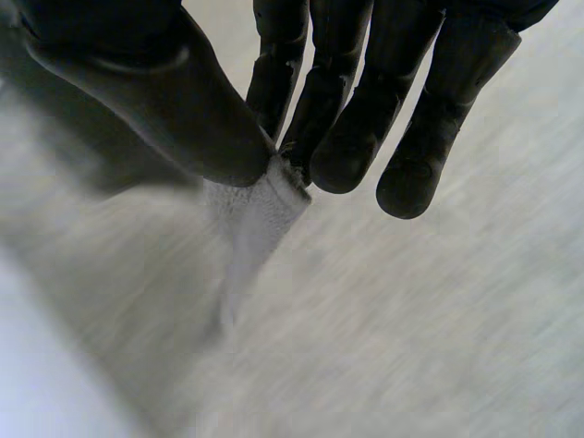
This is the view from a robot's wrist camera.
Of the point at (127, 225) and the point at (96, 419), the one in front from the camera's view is the point at (96, 419).
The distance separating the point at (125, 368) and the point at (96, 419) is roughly 0.084 m.
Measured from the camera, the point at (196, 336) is 0.594 m away.
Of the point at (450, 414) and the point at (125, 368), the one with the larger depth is the point at (125, 368).
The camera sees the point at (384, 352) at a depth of 0.533 m.
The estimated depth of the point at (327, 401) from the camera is 0.535 m.
